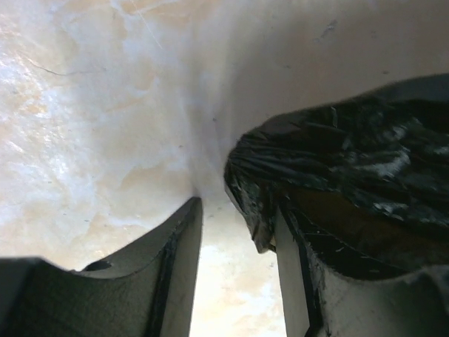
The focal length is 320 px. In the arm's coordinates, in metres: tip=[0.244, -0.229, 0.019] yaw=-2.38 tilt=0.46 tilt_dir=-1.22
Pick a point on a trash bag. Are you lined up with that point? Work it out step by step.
Trash bag: at (407, 164)
Going straight down, the gripper lands at: (236, 205)
Offset right in the image ≈ 0.058 m
Offset up in the image ≈ 0.032 m
Image right, in the arm's axes = (cos(yaw), sin(yaw)) = (cos(-2.38), sin(-2.38)) = (-0.724, -0.690)
Image up, in the arm's axes = (-sin(yaw), cos(yaw)) = (0.690, -0.724)
Move = offset right · image right + offset up · image up = 0.058 · (-0.724, -0.690) + 0.032 · (0.690, -0.724) = (-0.020, -0.063) m
Goal = tip + move = (0.244, -0.229) + (-0.020, -0.063) = (0.224, -0.292) m
Length of the move = √((-0.020)² + (-0.063)²) = 0.066 m
Lined up (within 0.02 m)? 0.066 ≥ 0.02, so no
